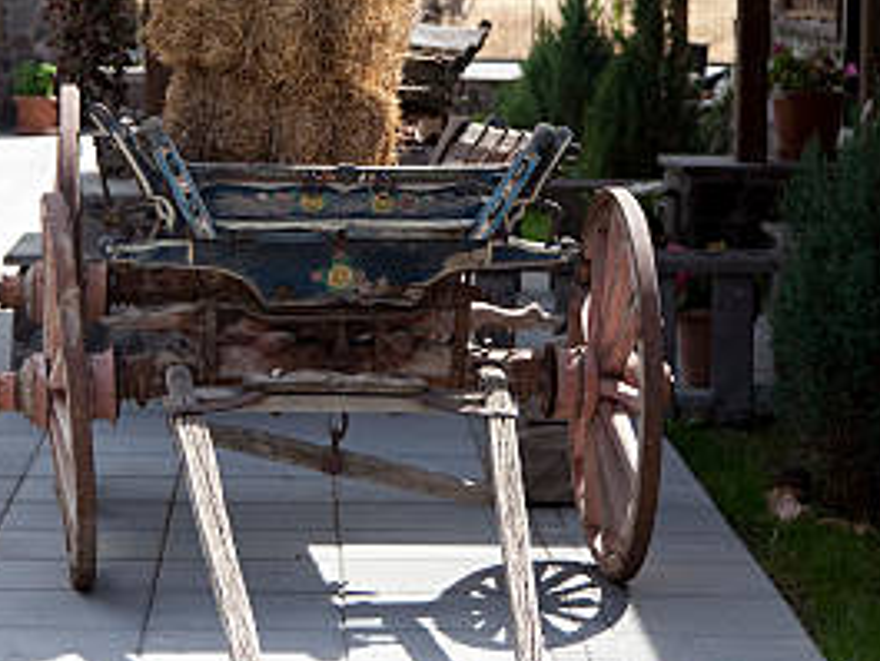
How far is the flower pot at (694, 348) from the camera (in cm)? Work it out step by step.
Edge pixels: (694, 308), (694, 388)
Real span ~ 31.3 cm
Span in pixels = 388 - 308 = 80 px
Focal length ~ 2330 px
Depth = focal length * real span / span in pixels = 2330 * 31.3 / 80 = 911.6 cm
